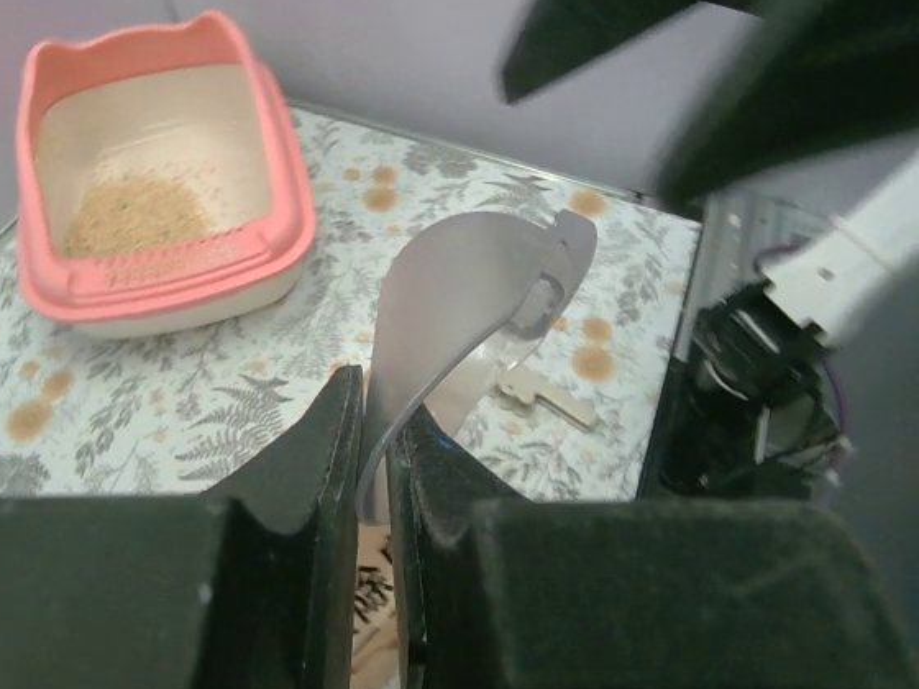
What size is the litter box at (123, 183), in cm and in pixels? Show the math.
Physical size ≈ 26.6 cm
Edge pixels: (20, 202), (298, 152)
Size in pixels = √((298 − 20)² + (202 − 152)²) = 282 px
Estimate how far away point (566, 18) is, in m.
0.202
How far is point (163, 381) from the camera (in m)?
0.612
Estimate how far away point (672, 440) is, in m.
0.563
